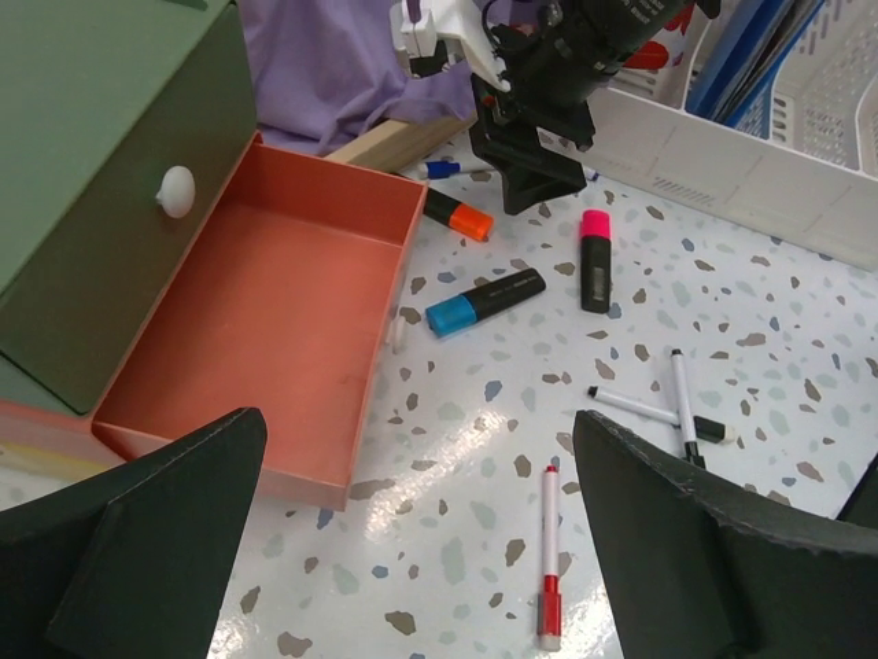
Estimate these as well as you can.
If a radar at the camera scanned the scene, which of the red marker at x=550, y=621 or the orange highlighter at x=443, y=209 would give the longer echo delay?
The orange highlighter
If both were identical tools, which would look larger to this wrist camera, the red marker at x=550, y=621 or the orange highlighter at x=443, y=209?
The red marker
